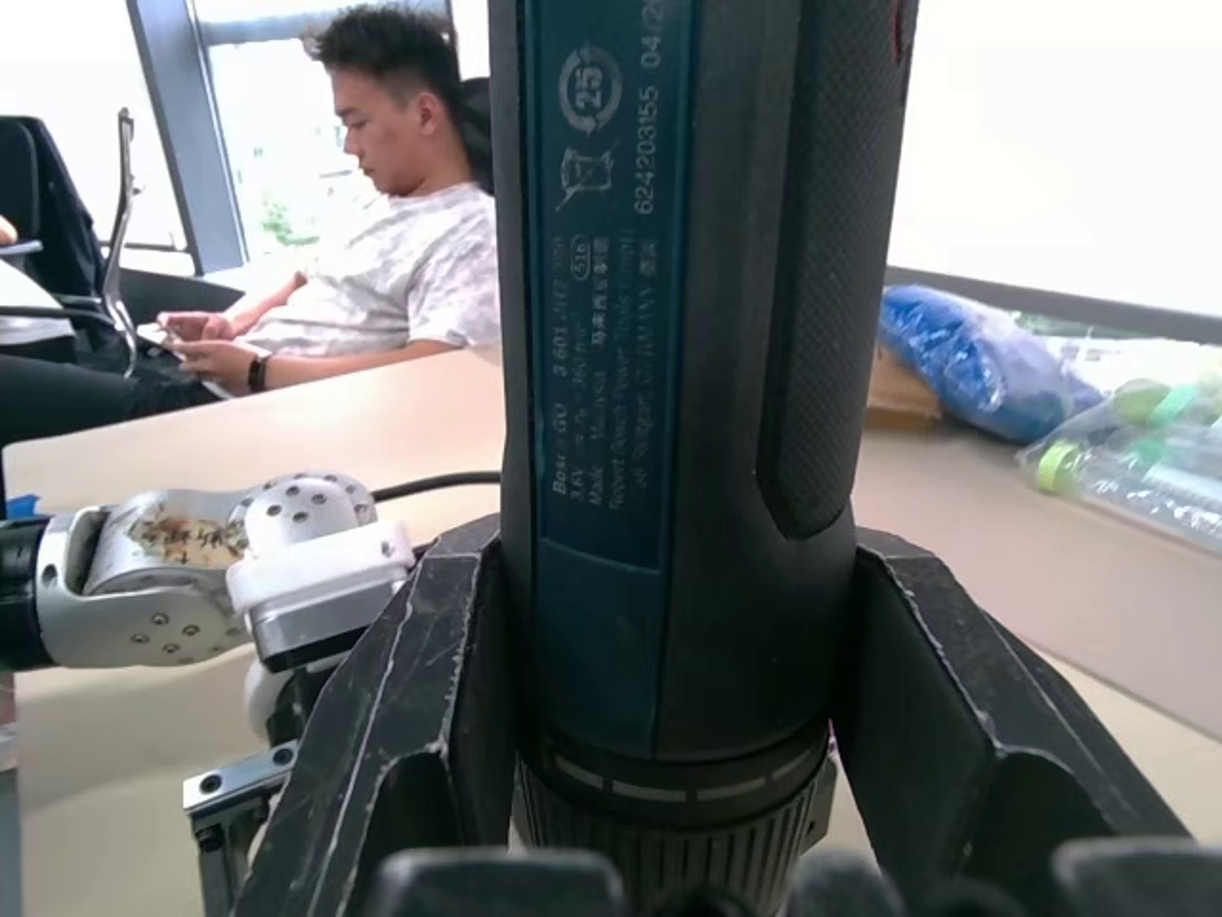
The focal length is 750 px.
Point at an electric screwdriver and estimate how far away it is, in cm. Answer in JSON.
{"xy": [697, 153], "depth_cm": 5.7}
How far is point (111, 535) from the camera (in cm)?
26.4
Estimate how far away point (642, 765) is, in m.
0.074
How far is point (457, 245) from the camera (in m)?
1.162
